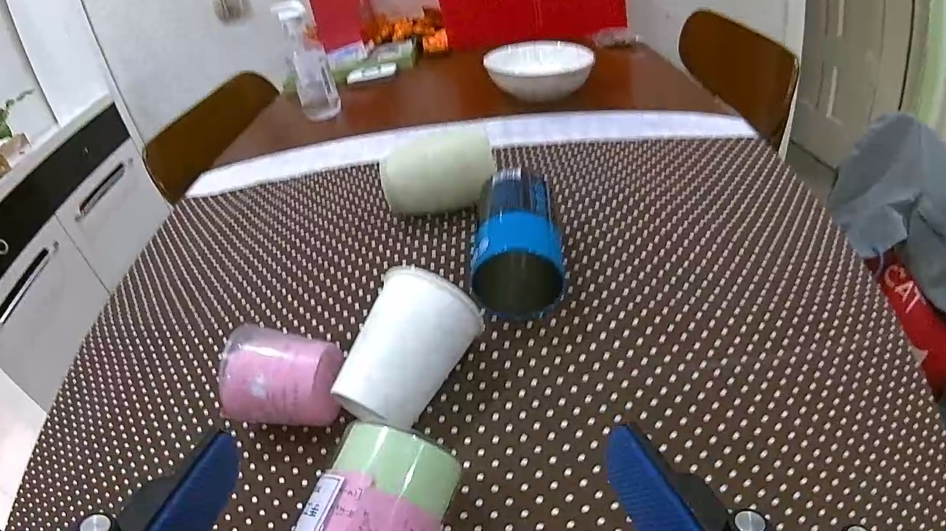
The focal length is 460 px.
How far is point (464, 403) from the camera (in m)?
0.29
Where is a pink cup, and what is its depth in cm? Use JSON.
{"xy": [272, 376], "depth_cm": 27.2}
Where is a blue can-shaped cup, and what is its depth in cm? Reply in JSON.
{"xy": [519, 270], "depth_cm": 30.2}
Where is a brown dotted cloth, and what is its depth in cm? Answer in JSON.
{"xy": [720, 316], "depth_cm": 28.8}
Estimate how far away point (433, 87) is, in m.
0.73
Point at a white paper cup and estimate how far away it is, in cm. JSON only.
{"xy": [420, 327], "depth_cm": 27.0}
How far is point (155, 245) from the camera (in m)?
0.55
